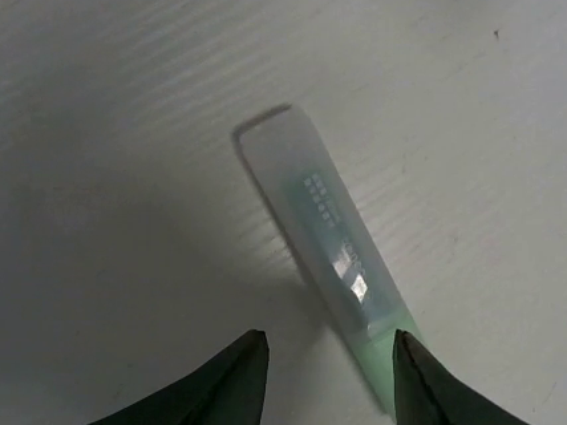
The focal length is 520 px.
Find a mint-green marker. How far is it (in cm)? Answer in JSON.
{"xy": [287, 158], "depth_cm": 16.9}
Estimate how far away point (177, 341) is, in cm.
17.0
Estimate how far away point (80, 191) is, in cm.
15.3
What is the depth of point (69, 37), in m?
0.146
